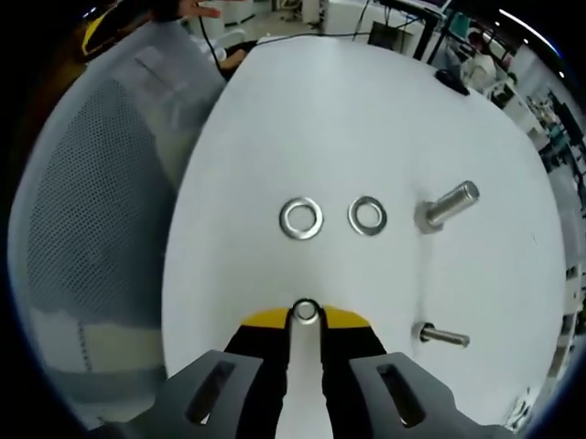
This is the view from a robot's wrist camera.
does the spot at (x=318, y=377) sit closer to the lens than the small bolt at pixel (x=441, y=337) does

No.

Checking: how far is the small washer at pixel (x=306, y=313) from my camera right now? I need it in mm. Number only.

135

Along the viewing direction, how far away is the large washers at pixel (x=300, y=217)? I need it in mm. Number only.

159

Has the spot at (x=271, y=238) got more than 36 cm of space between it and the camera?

No.

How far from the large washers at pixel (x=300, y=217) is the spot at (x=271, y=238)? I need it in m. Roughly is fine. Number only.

0.03

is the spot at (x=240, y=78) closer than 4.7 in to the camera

No.

